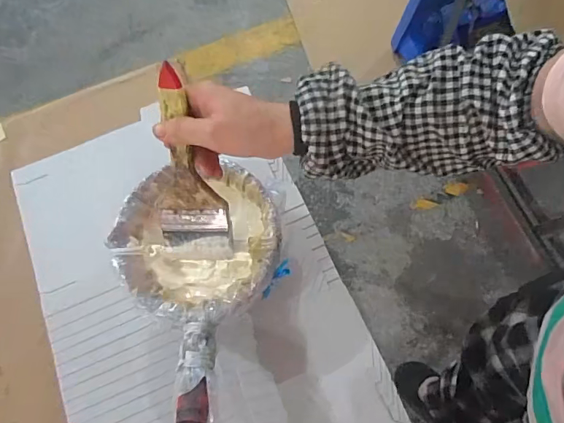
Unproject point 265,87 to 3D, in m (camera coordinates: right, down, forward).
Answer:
(-0.050, -0.422, 1.508)

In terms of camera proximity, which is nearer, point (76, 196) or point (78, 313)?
point (78, 313)

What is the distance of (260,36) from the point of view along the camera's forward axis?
155.4 cm

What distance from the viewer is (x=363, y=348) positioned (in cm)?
52.4

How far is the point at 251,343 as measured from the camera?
527 mm

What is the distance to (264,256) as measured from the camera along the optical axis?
1.552 ft

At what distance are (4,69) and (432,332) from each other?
1.63 meters

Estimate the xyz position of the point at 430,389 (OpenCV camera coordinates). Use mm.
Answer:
(368, 437, 1010)

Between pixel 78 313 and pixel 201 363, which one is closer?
pixel 201 363

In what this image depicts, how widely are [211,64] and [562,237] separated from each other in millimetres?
1216

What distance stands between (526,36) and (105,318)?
551 millimetres

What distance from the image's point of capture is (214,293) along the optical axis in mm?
512

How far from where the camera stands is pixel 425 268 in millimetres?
1212

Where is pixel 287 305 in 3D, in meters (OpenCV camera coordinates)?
(0.009, 0.121, 0.546)

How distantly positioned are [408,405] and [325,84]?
0.95 metres

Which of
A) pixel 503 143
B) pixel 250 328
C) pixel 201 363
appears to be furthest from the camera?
pixel 250 328

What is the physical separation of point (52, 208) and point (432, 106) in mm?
520

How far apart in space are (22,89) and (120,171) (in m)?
1.15

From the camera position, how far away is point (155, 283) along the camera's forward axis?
1.640ft

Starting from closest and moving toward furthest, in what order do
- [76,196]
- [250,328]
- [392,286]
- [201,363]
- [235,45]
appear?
[201,363]
[250,328]
[76,196]
[392,286]
[235,45]

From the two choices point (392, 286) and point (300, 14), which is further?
point (300, 14)

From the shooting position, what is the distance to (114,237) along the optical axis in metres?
0.50

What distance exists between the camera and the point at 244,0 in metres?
1.69
